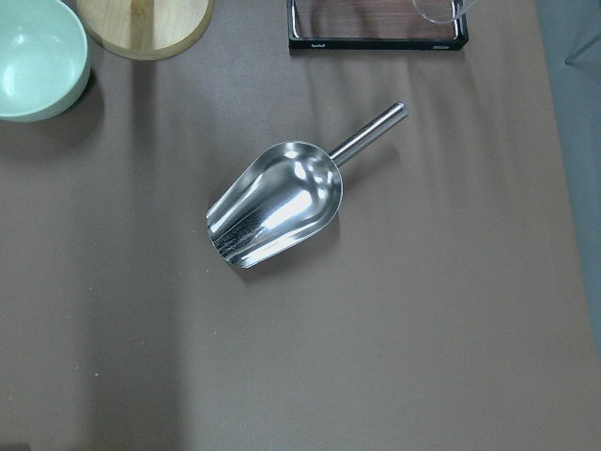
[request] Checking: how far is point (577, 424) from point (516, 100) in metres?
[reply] 0.368
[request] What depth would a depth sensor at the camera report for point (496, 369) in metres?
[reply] 0.460
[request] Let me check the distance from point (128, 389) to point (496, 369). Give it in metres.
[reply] 0.377
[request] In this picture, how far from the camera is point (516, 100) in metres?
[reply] 0.520
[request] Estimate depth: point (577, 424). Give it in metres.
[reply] 0.458
